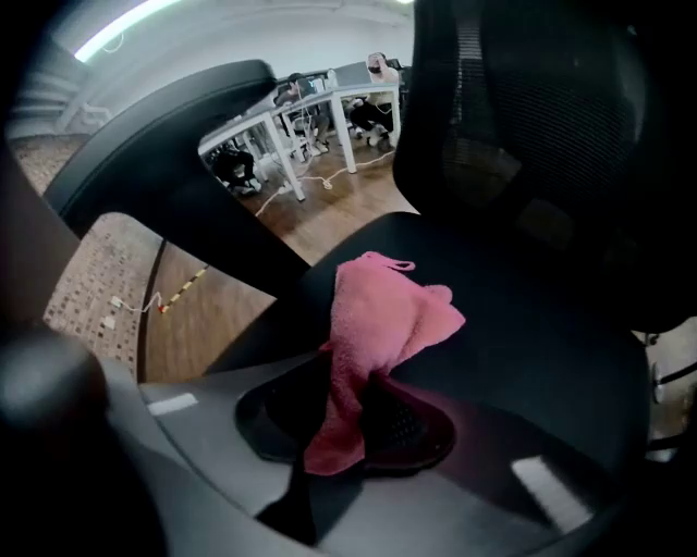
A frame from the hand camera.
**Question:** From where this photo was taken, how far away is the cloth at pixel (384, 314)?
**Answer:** Its depth is about 0.109 meters.

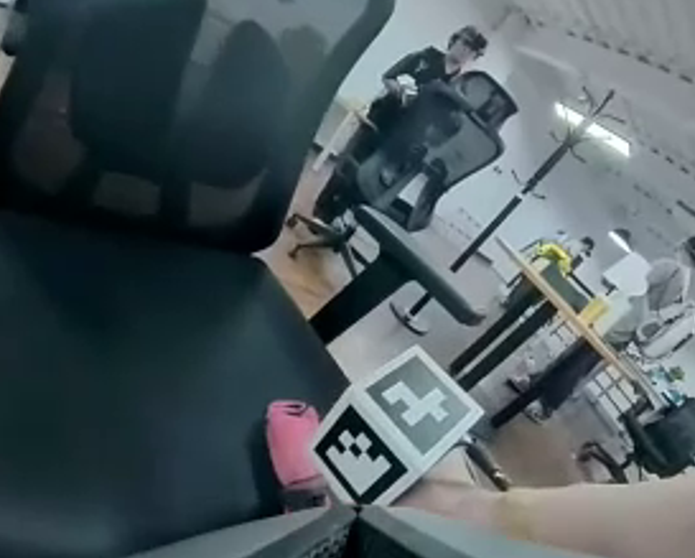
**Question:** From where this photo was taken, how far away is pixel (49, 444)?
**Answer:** Its depth is about 0.230 meters.

